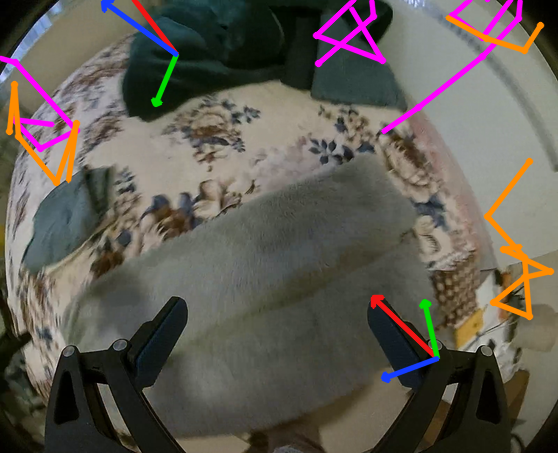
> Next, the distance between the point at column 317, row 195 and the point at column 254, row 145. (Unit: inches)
4.3 inches
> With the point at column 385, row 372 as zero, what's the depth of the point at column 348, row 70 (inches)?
Around 1.7 inches deeper.
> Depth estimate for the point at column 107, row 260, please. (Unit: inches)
Its depth is about 9.7 inches.
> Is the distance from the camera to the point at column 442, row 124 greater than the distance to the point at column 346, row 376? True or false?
True.
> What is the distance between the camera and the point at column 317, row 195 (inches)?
It's about 10.4 inches away.
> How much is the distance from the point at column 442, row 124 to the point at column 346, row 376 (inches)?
About 19.5 inches apart.
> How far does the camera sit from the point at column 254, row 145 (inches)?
Around 10.7 inches.
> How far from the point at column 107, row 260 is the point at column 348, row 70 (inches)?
Close to 18.5 inches.
